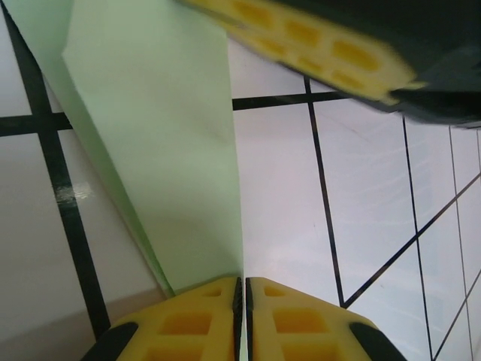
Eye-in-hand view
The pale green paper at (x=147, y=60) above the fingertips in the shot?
Yes.

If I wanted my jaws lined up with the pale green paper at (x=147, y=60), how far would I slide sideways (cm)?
Laterally, the pale green paper at (x=147, y=60) lies away from the gripper tips by 2.7 cm to the left.

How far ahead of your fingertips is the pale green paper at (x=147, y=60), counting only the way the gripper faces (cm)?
In the gripper's forward direction, the gap from the tips to the pale green paper at (x=147, y=60) measures 1.9 cm.

